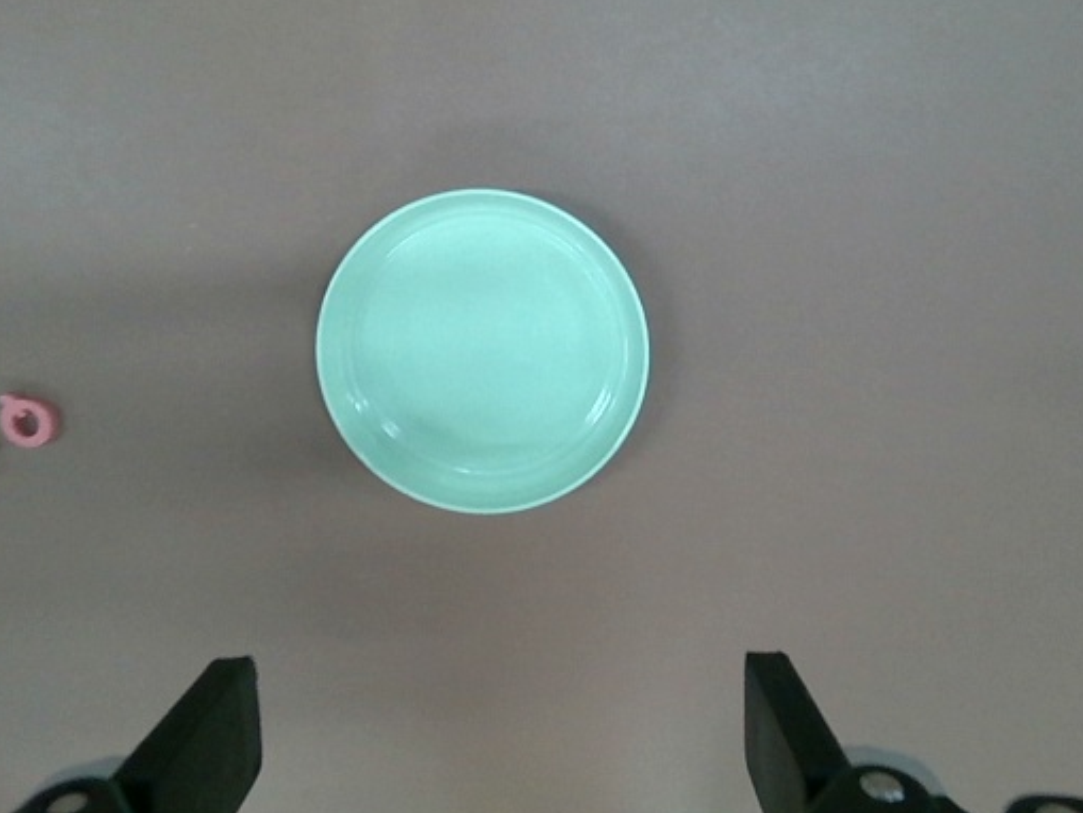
(1) Can I get the width of the green plate at (484,352) (mm)?
Solution: 201 millimetres.
(2) How far away does the green plate at (484,352) sit from the point where this was shot (mm)?
Solution: 514 millimetres.
